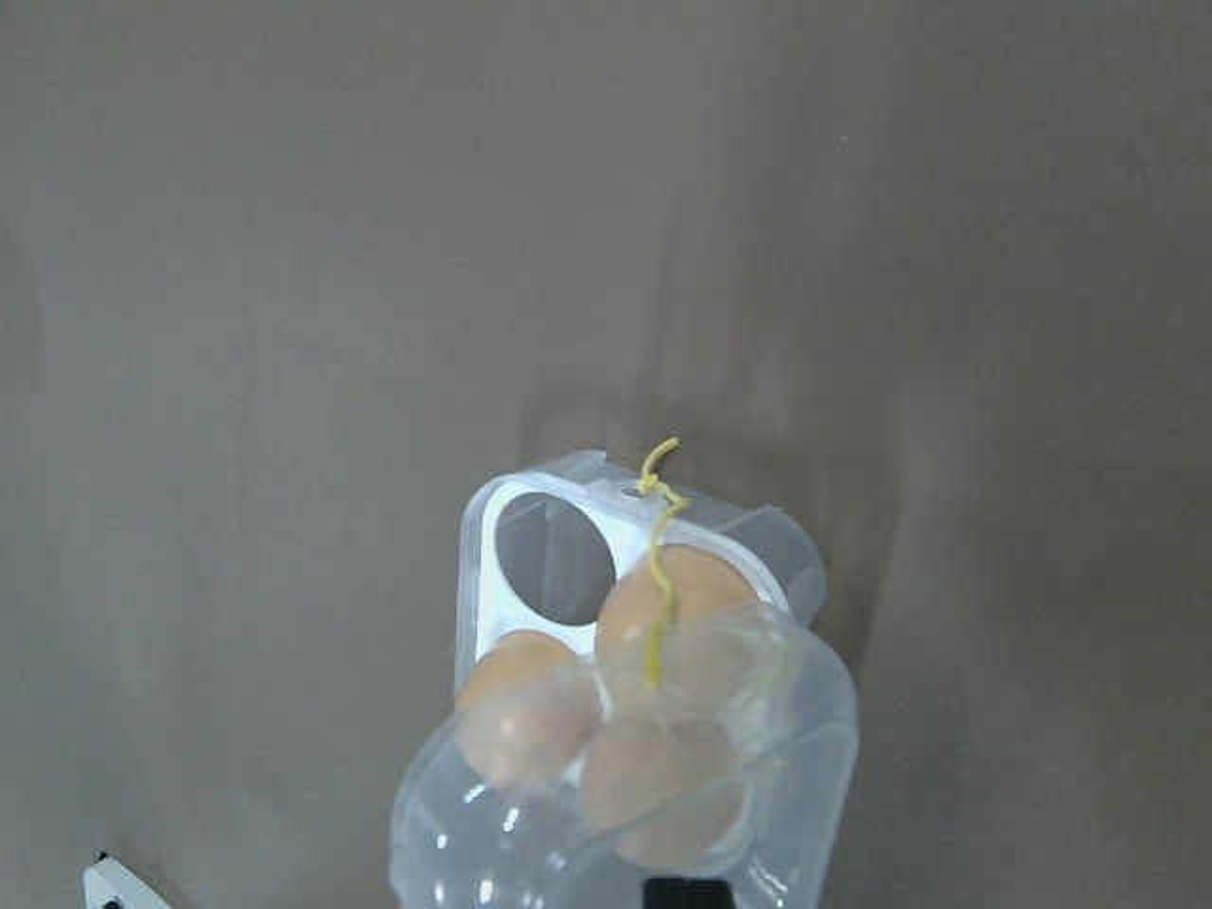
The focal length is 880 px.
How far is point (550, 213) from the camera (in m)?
0.259
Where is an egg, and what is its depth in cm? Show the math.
Position in the image: (527, 705)
Edges: (470, 766), (575, 661)
Span in pixels = √((575 - 470)² + (766 - 661)²) = 148 px
True span ≈ 3.2 cm
Distance from the camera = focal length · true span / span in pixels = 880 · 3.2 / 148 = 19.0 cm
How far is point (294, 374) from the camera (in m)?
0.340
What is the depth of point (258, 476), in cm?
36.9
